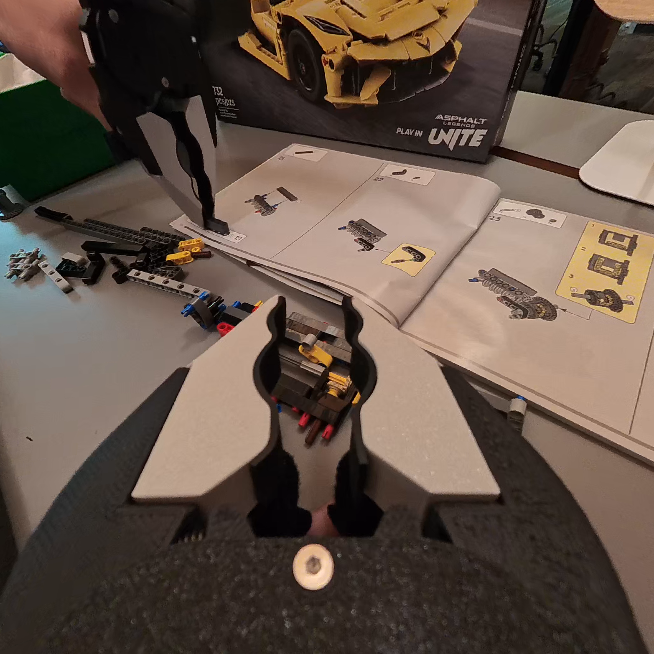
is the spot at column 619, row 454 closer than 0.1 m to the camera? no
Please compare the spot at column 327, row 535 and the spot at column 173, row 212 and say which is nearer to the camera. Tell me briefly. The spot at column 327, row 535.
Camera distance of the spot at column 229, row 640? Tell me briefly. Depth: 0.04 m.
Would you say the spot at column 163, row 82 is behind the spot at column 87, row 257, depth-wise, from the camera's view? no
